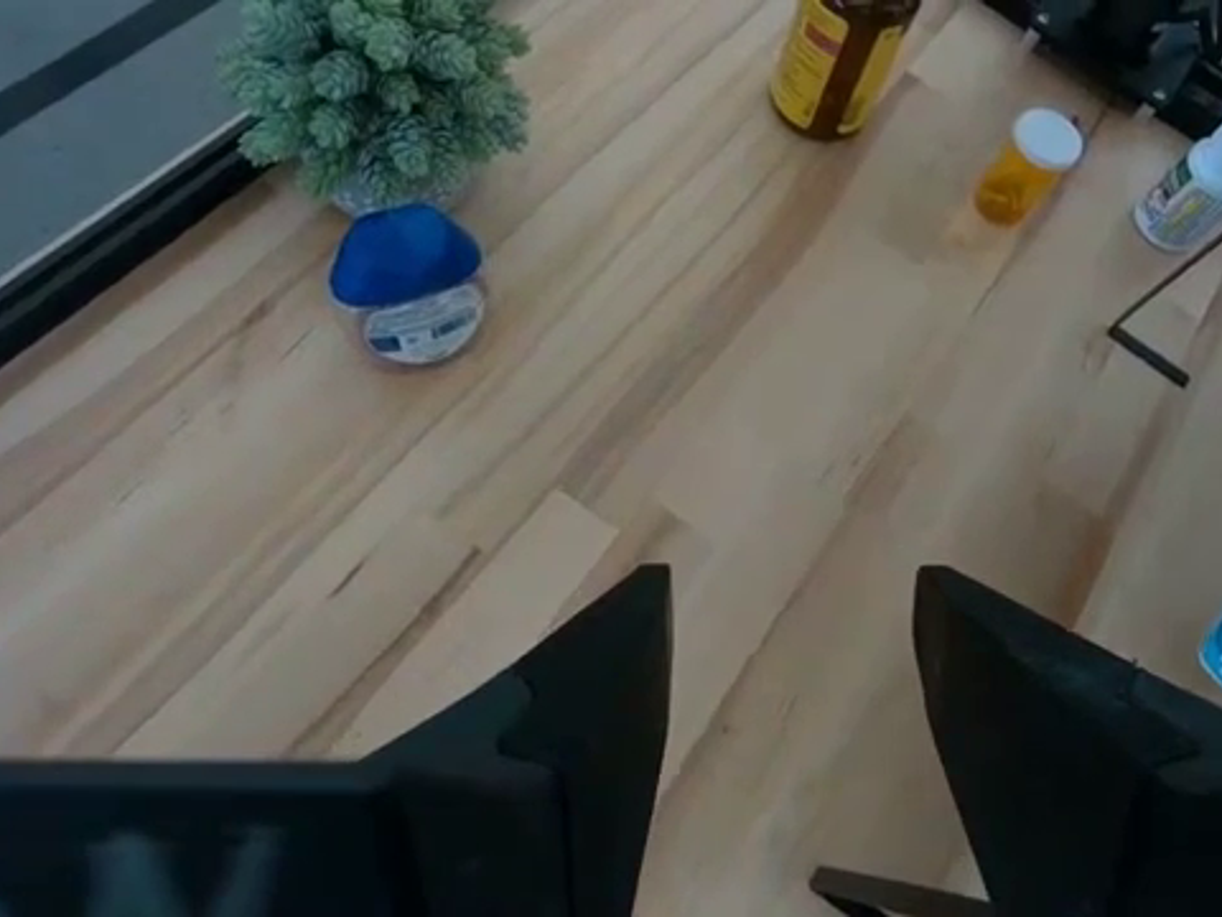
(1) distance from camera to the small orange bottle?
Solution: I'd estimate 0.532 m.
(2) is the small orange bottle thinner than 0.09 m across
(yes/no)
Solution: yes
